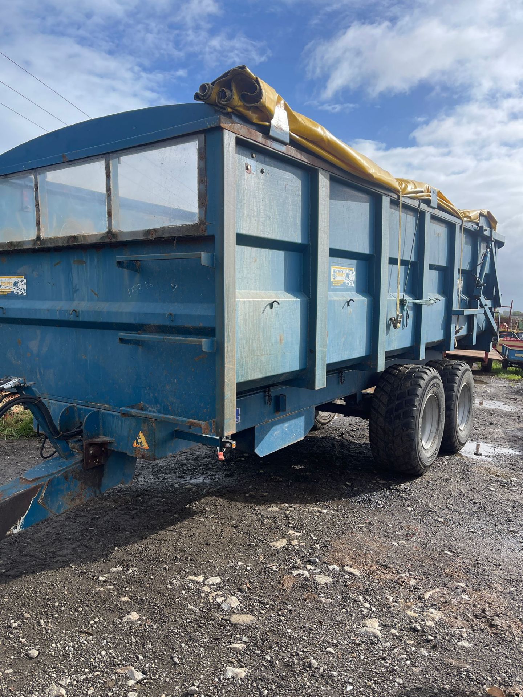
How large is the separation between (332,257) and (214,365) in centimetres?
135

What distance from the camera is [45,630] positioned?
96.7 inches

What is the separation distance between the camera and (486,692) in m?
2.13

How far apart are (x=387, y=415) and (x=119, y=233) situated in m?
2.74

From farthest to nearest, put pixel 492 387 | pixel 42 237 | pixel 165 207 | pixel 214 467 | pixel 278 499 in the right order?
pixel 492 387, pixel 214 467, pixel 278 499, pixel 42 237, pixel 165 207

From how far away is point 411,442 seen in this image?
14.3 ft

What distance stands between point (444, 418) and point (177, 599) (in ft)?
10.7

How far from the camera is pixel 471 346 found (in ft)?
22.9

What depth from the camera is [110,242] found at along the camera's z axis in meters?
2.92

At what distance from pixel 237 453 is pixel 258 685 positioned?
3.19 metres

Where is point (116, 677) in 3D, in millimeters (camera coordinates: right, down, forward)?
(-612, 1389, 2148)

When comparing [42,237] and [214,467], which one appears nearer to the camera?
[42,237]

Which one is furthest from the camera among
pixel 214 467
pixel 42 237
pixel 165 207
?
pixel 214 467

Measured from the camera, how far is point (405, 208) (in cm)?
452

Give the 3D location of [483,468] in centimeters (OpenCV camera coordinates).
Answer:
(222, 120, 511)

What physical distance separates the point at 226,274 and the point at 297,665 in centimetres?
182

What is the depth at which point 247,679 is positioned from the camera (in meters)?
2.15

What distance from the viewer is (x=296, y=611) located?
2.63 m

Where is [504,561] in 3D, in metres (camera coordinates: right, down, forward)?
(1.54, 1.35, 3.23)

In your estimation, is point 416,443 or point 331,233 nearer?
point 331,233

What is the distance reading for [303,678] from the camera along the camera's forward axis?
7.09 feet

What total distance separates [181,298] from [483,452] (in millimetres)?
4352

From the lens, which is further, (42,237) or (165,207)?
(42,237)
